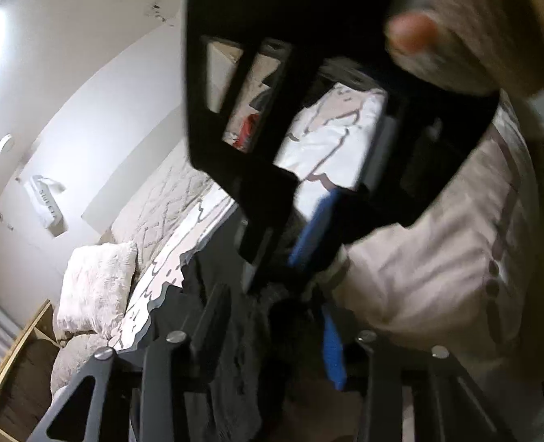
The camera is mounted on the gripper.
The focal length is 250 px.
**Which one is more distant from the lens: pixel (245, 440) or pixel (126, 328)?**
Pixel (126, 328).

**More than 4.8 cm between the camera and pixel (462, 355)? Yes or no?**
Yes.

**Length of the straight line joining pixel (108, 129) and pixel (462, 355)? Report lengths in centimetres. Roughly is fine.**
160 cm.

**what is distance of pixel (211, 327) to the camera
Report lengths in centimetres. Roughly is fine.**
9 cm.

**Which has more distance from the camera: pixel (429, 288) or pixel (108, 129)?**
Pixel (108, 129).

